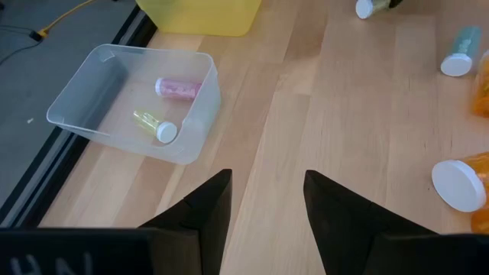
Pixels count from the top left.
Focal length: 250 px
end effector to the white cap located at (459, 186) axial: 8.9 centimeters
forward gap from the jaw tips along the gripper's pointing direction to the pink vial: 24.5 centimeters
Up/down (gripper camera) from the gripper's centerline to the white cap located at (459, 186): Down
lateral correction for the white cap located at (459, 186): Right 17.3 centimeters
